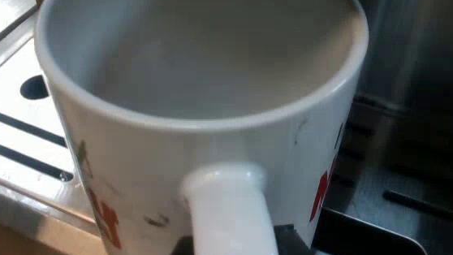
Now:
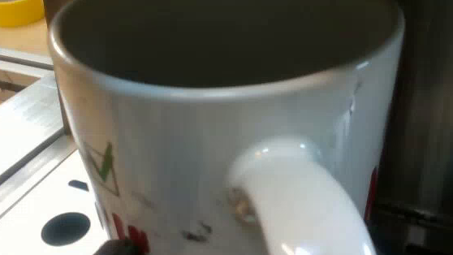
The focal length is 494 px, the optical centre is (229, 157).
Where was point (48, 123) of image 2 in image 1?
[23, 1]
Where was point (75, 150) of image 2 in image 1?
hidden
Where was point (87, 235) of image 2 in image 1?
hidden
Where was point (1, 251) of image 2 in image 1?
out of view
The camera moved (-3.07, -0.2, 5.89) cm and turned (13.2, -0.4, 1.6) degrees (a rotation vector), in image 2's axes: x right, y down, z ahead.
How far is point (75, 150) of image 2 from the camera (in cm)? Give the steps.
Same point in image 1: hidden, so can't triangulate
Depth by eye ~ 24.4 cm
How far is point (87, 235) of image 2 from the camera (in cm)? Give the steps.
Same point in image 1: hidden, so can't triangulate
Depth by eye ~ 19.6 cm
